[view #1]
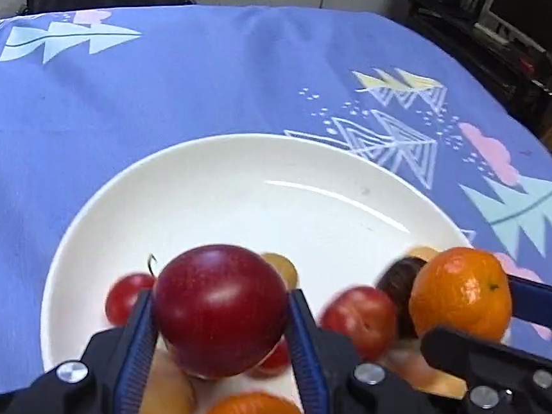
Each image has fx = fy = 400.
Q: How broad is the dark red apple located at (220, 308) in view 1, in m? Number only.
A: 0.037
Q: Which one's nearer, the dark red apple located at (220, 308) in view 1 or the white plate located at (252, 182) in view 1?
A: dark red apple
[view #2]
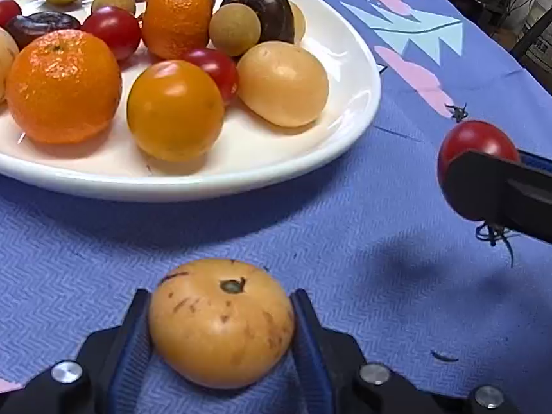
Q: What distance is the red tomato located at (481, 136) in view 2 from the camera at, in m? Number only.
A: 0.100
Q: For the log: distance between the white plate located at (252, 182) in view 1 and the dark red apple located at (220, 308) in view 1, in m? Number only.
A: 0.169
